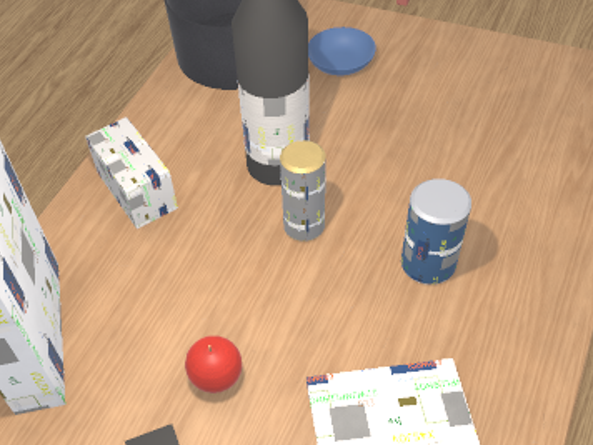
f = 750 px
Question: Which is closer: the box seen at (132, 172), the bowl seen at (340, 50)?
Answer: the box

Question: Which is closer: the surface at (533, 194), the surface at (452, 362)?
Answer: the surface at (452, 362)

Question: Which is closer: the surface at (162, 202), the surface at (9, 380)?
Answer: the surface at (9, 380)

Question: Which is closer: the surface at (225, 379), the surface at (129, 189)?
Answer: the surface at (225, 379)

Question: Checking: how far is the surface at (418, 377) from my camera right now? Roughly is fine. Spell it out.
Answer: eighty-three centimetres

